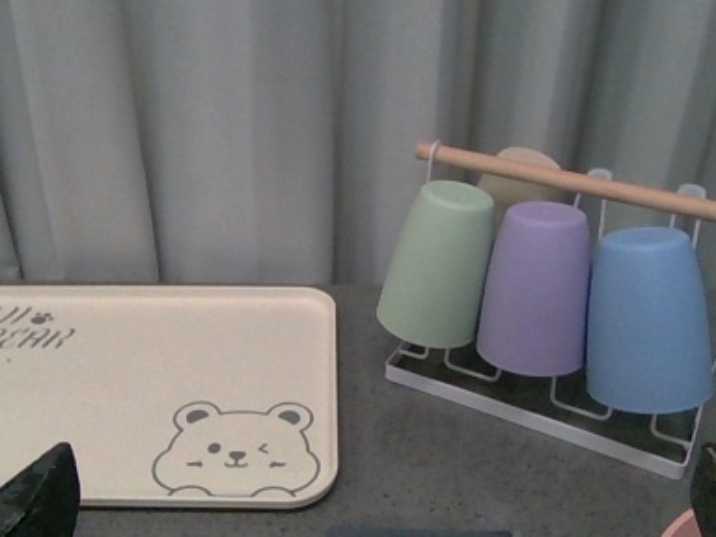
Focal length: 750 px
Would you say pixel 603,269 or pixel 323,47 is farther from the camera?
pixel 323,47
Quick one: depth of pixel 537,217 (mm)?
approx. 507 millimetres
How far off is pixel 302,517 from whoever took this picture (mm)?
approx. 475 millimetres
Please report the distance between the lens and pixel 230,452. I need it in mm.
approx. 524 millimetres
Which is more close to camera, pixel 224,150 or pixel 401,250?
pixel 401,250
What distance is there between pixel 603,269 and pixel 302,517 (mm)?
approx. 254 millimetres
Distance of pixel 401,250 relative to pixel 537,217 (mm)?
approx. 103 millimetres
